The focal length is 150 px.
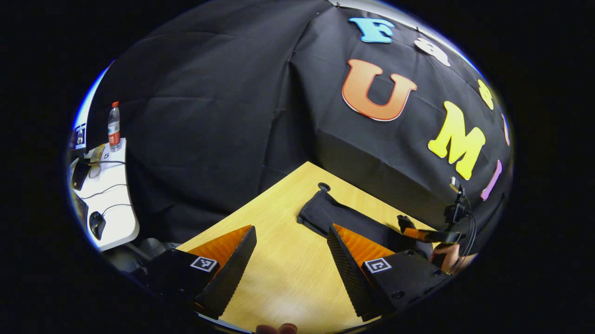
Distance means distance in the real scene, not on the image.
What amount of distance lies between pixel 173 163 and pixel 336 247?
766 millimetres

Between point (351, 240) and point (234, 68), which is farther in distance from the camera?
point (234, 68)

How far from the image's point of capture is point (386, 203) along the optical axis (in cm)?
60.5

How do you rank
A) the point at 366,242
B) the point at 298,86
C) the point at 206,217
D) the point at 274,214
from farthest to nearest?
the point at 206,217 > the point at 298,86 > the point at 274,214 > the point at 366,242

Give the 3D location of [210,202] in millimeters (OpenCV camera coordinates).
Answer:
(-489, 212, 725)

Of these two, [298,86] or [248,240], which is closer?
[248,240]

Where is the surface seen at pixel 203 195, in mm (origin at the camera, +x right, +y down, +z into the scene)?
(-501, 154, 684)

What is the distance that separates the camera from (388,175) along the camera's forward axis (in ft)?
1.830

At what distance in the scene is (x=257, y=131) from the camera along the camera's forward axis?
26.33 inches

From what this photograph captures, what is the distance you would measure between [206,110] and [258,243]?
59.9 centimetres

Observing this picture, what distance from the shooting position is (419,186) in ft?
1.640

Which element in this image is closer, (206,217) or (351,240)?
(351,240)

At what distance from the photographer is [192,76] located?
0.382 meters

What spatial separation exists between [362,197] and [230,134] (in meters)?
0.662

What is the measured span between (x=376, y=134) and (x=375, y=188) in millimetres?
273

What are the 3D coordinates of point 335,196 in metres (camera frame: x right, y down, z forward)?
(0.142, 0.111, 0.520)

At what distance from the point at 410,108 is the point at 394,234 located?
560 millimetres

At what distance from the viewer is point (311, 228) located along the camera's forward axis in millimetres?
344

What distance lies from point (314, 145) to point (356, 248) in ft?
2.070

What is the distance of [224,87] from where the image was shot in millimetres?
481

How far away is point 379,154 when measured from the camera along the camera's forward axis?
1.808ft

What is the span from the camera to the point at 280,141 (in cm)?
74.8

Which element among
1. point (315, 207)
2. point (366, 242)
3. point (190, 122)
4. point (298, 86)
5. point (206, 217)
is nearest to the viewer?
point (366, 242)
